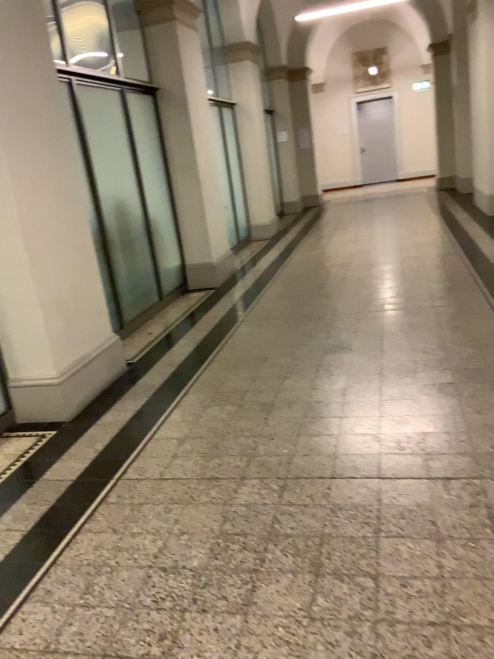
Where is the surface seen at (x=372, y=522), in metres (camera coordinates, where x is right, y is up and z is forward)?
(0.47, -0.73, 2.28)

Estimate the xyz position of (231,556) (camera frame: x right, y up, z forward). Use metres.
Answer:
(-0.06, -0.83, 2.19)

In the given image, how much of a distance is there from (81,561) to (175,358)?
2.31 metres

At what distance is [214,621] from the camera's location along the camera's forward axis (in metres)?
1.90

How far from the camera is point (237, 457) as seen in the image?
115 inches

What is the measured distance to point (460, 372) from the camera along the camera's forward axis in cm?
356

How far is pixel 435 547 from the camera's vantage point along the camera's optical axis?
2.09 meters

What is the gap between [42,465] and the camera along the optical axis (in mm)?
3109

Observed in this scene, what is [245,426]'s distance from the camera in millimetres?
3238

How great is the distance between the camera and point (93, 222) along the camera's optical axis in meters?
4.08

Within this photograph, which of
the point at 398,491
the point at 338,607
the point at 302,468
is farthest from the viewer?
the point at 302,468

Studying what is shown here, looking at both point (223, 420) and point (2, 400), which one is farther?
point (2, 400)

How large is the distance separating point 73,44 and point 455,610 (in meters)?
4.50

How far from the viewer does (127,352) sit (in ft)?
15.5

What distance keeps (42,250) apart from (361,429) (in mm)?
2076

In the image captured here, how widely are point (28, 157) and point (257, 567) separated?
259 cm

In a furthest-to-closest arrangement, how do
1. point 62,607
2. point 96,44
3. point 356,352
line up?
point 96,44 > point 356,352 > point 62,607

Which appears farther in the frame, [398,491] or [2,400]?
[2,400]

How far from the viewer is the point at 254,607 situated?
1.93 m

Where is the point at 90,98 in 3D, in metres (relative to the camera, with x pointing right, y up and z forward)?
(-1.26, 1.87, 4.84)

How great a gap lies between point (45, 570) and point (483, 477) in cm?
177

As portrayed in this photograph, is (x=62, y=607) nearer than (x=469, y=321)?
Yes

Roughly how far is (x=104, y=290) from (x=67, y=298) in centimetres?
41
